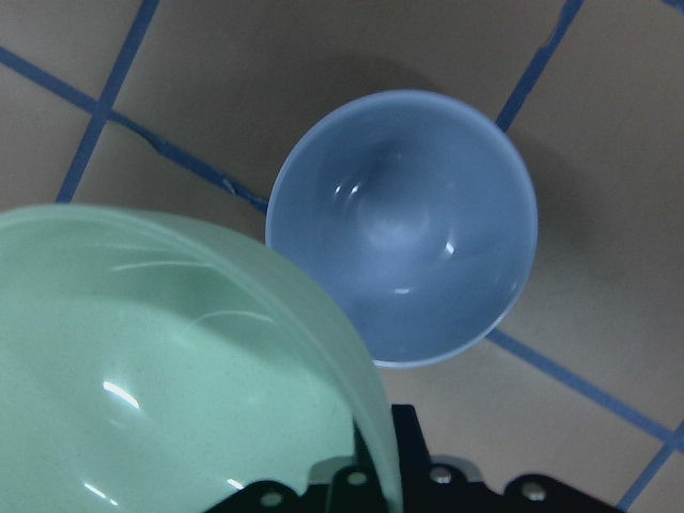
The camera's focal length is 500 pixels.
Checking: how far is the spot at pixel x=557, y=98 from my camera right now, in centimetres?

32.6 centimeters

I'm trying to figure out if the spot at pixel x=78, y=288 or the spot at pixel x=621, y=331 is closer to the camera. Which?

The spot at pixel x=78, y=288

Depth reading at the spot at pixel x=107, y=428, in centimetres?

18.3 centimeters

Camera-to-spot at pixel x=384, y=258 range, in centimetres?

33.6 centimeters

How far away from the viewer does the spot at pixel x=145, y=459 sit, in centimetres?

18.6 centimeters

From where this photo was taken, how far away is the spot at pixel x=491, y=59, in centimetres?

32.2 centimeters

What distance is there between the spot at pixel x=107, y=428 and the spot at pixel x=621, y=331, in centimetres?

33.5 centimeters

